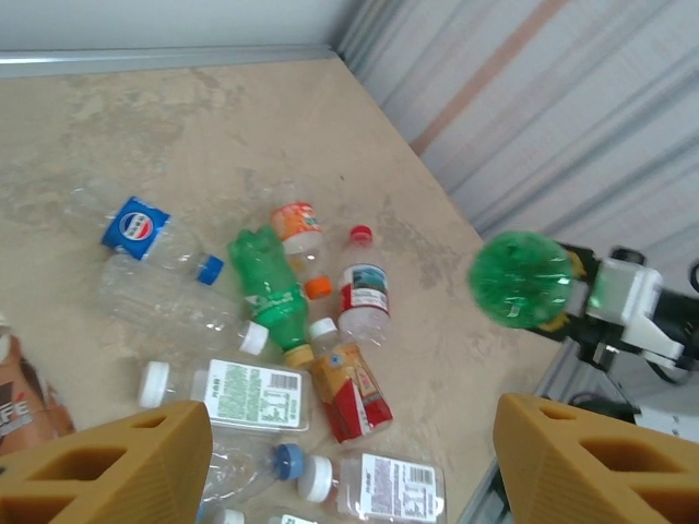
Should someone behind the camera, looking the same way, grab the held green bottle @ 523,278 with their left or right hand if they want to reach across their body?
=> left
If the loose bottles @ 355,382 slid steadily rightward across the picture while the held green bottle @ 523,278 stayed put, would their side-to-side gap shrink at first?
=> yes
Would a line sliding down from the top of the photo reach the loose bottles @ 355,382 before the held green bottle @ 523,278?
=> no
